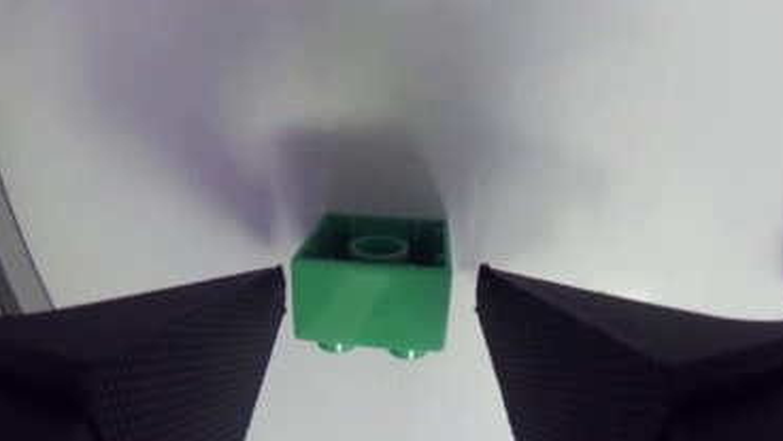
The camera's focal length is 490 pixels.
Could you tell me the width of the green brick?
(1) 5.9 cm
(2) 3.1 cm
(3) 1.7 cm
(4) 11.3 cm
2

